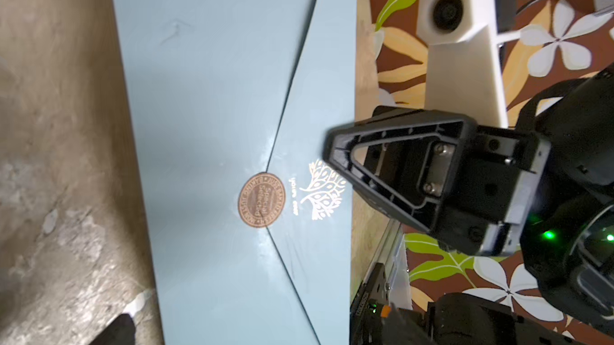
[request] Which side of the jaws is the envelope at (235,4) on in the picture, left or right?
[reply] left
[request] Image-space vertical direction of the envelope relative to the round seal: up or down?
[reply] up
